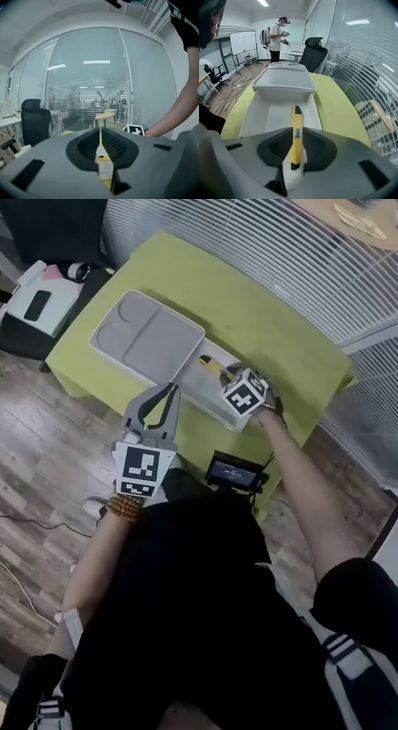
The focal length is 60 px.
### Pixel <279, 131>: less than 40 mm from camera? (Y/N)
N

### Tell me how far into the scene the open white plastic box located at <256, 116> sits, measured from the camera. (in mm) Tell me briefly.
The camera is separated from the open white plastic box located at <256, 116> by 134 mm.

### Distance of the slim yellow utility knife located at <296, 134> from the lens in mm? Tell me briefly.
The slim yellow utility knife located at <296, 134> lies at roughly 138 mm from the camera.

